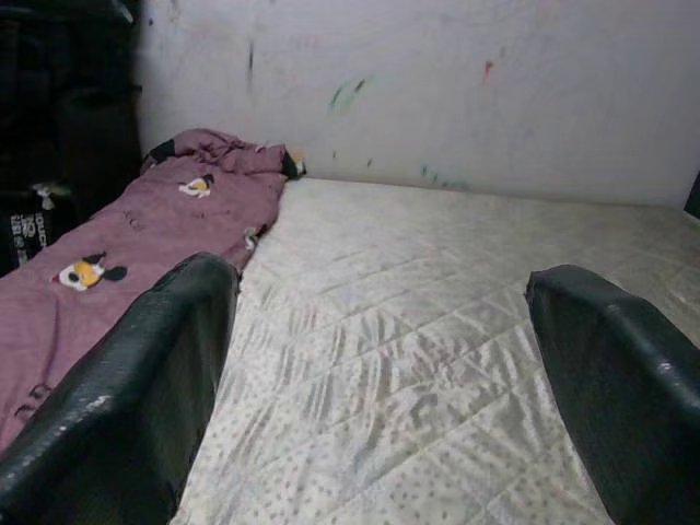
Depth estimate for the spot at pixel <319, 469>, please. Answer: Roughly 54.1 cm
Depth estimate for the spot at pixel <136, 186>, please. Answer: Roughly 126.3 cm
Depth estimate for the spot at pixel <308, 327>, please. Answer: Roughly 78.6 cm
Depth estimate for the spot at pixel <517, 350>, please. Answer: Roughly 76.5 cm
